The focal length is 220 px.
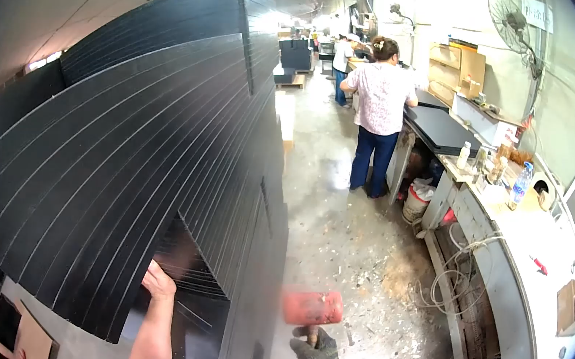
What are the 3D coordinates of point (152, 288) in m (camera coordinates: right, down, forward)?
(-0.257, 0.210, 0.337)

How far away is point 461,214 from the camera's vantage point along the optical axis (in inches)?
41.73

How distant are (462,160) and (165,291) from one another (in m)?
1.411

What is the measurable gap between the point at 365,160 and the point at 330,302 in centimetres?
172.5

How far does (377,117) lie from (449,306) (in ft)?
4.859

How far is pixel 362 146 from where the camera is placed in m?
1.807

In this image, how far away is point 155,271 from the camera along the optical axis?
1.054 ft

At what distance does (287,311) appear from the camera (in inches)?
13.41

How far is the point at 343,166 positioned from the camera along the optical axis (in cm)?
236.7

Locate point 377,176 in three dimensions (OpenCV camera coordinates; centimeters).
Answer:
(80.9, -2.9, 190.5)

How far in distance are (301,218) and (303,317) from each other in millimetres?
1562

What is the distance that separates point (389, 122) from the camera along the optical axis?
151.6 cm

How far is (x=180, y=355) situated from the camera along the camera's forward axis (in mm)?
288

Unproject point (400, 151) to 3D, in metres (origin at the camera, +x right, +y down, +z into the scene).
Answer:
(0.935, -0.232, 1.669)

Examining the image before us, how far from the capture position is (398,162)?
68.96 inches

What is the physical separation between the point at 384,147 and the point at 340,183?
24.22 inches

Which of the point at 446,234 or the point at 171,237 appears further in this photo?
the point at 446,234

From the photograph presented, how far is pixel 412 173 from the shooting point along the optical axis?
6.320 ft

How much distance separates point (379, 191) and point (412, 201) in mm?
358
